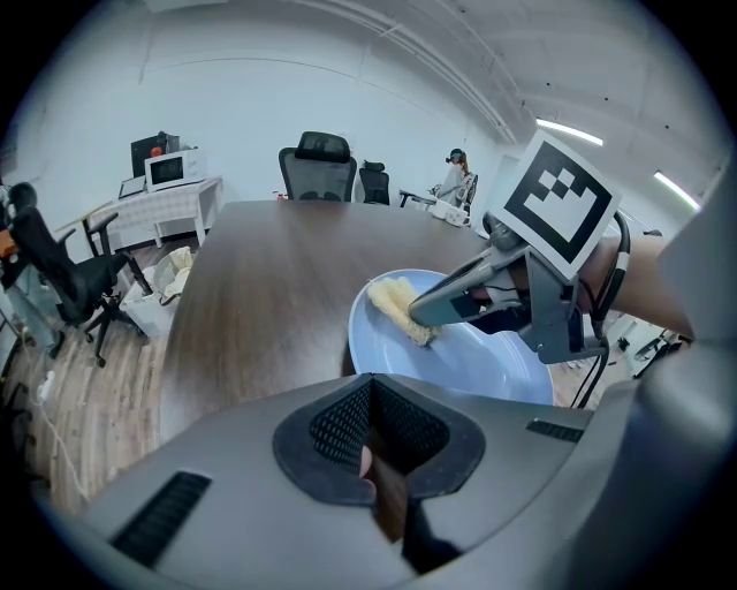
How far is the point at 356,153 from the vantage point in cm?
244.8

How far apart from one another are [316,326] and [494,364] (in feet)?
0.726

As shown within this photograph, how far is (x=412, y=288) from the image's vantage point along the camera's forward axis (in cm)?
22.4

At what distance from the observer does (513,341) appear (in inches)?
7.97

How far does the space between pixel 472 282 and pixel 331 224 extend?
417 mm

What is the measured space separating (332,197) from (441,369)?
1.338 meters

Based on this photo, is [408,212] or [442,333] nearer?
[442,333]

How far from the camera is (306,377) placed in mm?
137

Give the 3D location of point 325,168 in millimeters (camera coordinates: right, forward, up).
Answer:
(-324, 1062, 860)

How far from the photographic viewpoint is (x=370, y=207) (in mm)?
736

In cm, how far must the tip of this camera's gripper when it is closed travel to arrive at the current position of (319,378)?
6.4

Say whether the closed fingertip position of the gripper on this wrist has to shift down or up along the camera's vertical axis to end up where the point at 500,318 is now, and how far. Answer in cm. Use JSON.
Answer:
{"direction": "up", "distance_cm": 2.5}

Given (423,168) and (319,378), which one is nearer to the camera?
(319,378)

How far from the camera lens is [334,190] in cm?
117.9

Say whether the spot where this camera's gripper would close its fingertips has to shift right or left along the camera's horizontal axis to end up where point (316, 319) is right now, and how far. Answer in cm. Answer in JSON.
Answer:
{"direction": "left", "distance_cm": 7.0}

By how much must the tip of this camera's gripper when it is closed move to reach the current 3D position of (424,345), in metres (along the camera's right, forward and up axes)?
(0.050, 0.073, -0.007)

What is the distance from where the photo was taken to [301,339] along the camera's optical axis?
0.166 m

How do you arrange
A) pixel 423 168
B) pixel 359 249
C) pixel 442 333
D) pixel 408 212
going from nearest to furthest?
pixel 442 333
pixel 359 249
pixel 408 212
pixel 423 168

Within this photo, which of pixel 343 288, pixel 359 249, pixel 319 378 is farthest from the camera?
pixel 359 249

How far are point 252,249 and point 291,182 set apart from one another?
100.0cm

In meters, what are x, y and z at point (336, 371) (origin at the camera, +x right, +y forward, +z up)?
(-0.031, 0.148, -0.073)

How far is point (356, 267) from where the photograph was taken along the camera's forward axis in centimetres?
29.8

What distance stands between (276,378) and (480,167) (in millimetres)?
5924

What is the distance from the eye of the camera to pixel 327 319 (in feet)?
0.636

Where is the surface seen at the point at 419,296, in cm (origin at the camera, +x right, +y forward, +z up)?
(5.5, 19.3, -0.7)

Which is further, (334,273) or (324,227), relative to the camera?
(324,227)

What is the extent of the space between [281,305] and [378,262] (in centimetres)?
19.9
